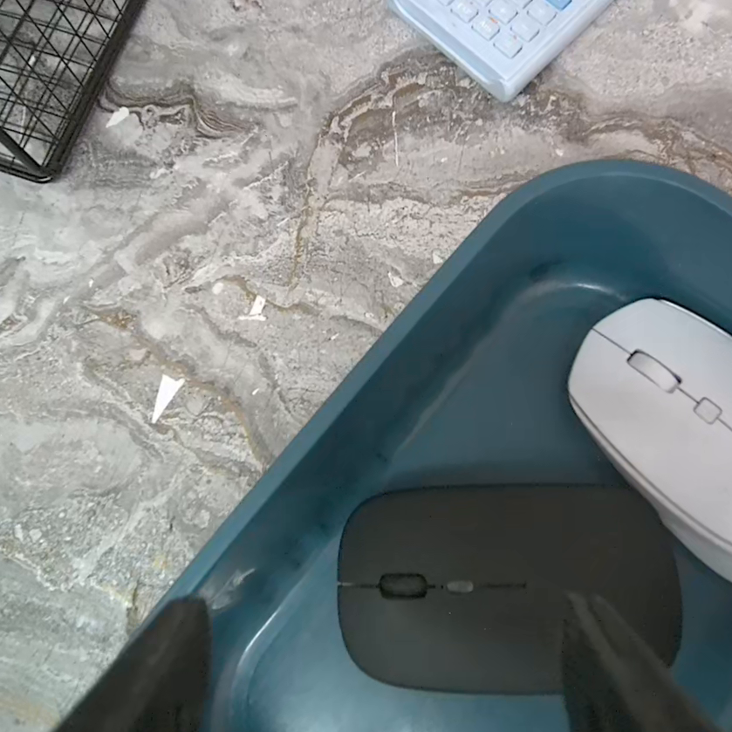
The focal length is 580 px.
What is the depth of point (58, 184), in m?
0.275
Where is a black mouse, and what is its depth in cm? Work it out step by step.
Location: (465, 565)
Endpoints: (338, 589), (678, 589)
Size in pixels = 678 - 338 = 340 px
True size ~ 11.0 cm
Depth = focal length * true size / size in pixels = 580 * 11.0 / 340 = 18.8 cm
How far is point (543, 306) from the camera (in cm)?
23.1
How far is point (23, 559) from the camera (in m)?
0.228
